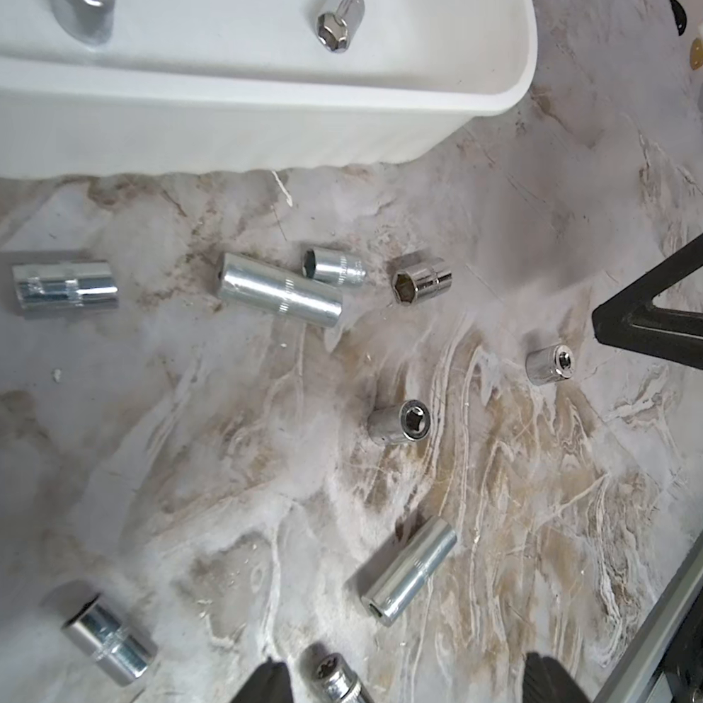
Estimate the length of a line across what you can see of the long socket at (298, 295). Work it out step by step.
Real size ≈ 4.7 cm
Edges: (219, 273), (342, 308)
Size in the image = sqrt((342 - 219)^2 + (308 - 273)^2) = 128 px
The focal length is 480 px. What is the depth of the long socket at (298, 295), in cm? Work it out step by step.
Distance from the camera = focal length * real size / size in the image = 480 * 4.7 / 128 = 17.6 cm
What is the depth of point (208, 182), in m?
0.185
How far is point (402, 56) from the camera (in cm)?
24.6
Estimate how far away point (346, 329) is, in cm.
21.4
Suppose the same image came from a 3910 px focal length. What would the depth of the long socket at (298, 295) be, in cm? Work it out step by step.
Distance from the camera = focal length * real size / size in the image = 3910 * 4.7 / 128 = 143.6 cm
